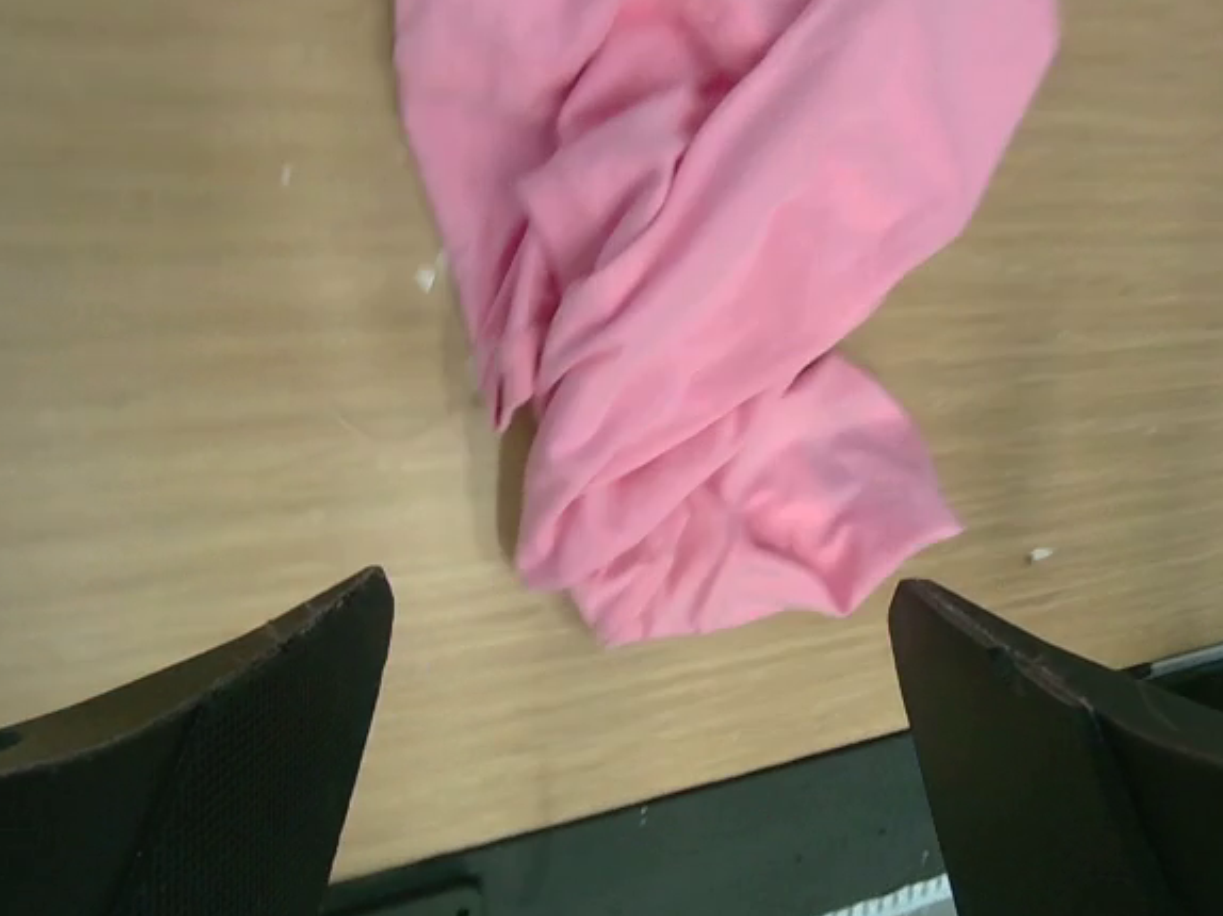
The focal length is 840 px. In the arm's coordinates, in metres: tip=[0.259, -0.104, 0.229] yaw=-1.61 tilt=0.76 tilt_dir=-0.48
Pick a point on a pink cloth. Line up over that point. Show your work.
Pink cloth: pixel (691, 165)
Spot straight below the gripper: (452, 423)
Error right in the picture: about 0.082 m
Error up in the picture: about 0.099 m
Picture right, in the arm's axes = (cos(yaw), sin(yaw)) = (cos(-1.61), sin(-1.61)) = (-0.039, -0.999)
Picture up, in the arm's axes = (-sin(yaw), cos(yaw)) = (0.999, -0.039)
Move = error right * picture right + error up * picture up = 0.082 * (-0.039, -0.999) + 0.099 * (0.999, -0.039) = (0.096, -0.086) m
Goal = tip + move = (0.259, -0.104) + (0.096, -0.086) = (0.355, -0.190) m
Length of the move = sqrt(0.096^2 + (-0.086)^2) = 0.129 m
Lined up before moving (within 0.02 m)? 0.129 >= 0.02, so no
